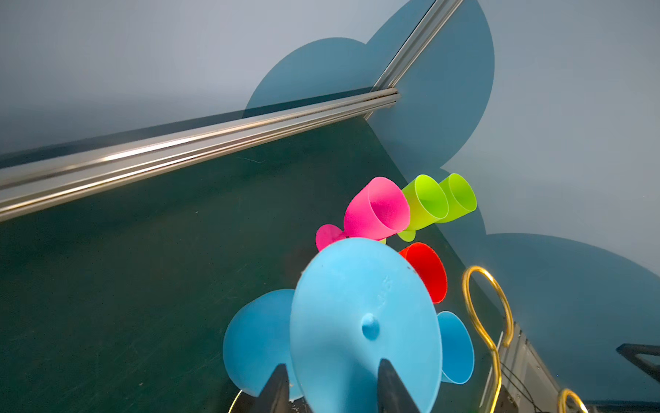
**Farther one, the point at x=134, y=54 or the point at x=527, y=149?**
the point at x=527, y=149

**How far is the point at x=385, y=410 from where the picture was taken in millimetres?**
70 millimetres

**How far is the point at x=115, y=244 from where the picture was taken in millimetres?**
314 millimetres

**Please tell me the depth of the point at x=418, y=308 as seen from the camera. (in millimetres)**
111 millimetres

